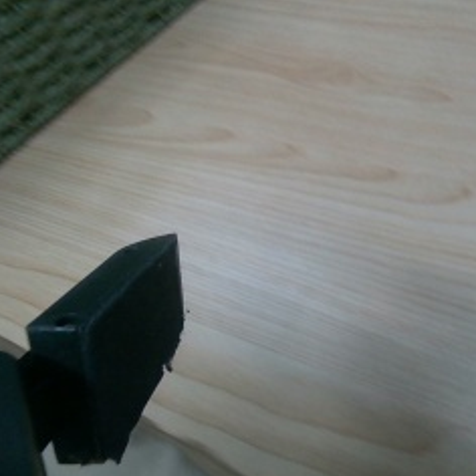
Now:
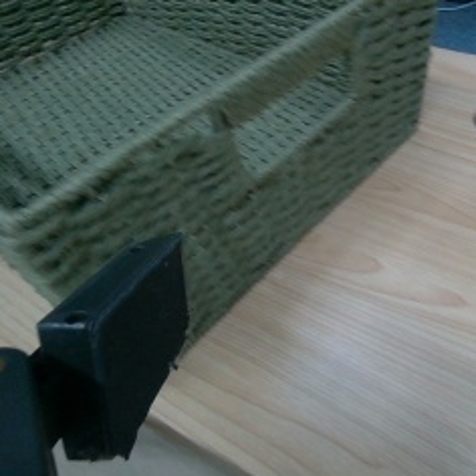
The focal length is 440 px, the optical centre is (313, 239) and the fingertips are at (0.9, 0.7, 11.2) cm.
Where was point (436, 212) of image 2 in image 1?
[219, 61]
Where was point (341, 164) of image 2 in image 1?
[97, 13]
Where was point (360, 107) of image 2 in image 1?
out of view
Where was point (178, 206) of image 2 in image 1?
out of view
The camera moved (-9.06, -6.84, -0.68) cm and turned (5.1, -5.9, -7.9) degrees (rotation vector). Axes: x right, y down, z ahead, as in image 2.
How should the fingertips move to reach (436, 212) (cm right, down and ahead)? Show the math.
In image 1: (219, 61)
Lens distortion: small
Without the rotation = (219, 61) rotated by (-5.1, 5.9, 7.9) degrees = (289, 100)
Shift in x = 289 - 436 = -147 px
Pixels from centre = 289 - 313 = -24 px
Depth = (focal length · move right - pixels from centre · move ahead) / shift = (440 · (-9.06) - (-24) · (-0.68)) / (-147) = (-3986.4 - 16.32) / (-147) = -4002.72 / (-147) = 27.2 cm
Right of the camera = (x - centre x) · depth / focal length = (436 - 313) · 27.2 / 440 = 7.6 cm
Down from the camera = (y - centre y) · depth / focal length = (212 - 239) · 27.2 / 440 = -1.7 cm
Offset = (right, down, depth) - fingertips = (7.6, -1.7, 27.2) - (0.9, 0.7, 11.2) = (6.7, -2.4, 16.0) cm
Would closing now pinch that exact spot? no
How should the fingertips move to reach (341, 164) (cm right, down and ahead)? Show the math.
In image 1: (97, 13)
Lens distortion: small
Without the rotation = (97, 13) rotated by (-5.1, 5.9, 7.9) degrees = (185, 46)
Shift in x = 185 - 341 = -156 px
Pixels from centre = 185 - 313 = -128 px
Depth = (focal length · move right - pixels from centre · move ahead) / shift = (440 · (-9.06) - (-128) · (-0.68)) / (-156) = (-3986.4 - 87.04) / (-156) = -4073.44 / (-156) = 26.1 cm
Right of the camera = (x - centre x) · depth / focal length = (341 - 313) · 26.1 / 440 = 1.7 cm
Down from the camera = (y - centre y) · depth / focal length = (164 - 239) · 26.1 / 440 = -4.4 cm
Offset = (right, down, depth) - fingertips = (1.7, -4.4, 26.1) - (0.9, 0.7, 11.2) = (0.8, -5.1, 14.9) cm
Would closing now pinch that exact spot? no
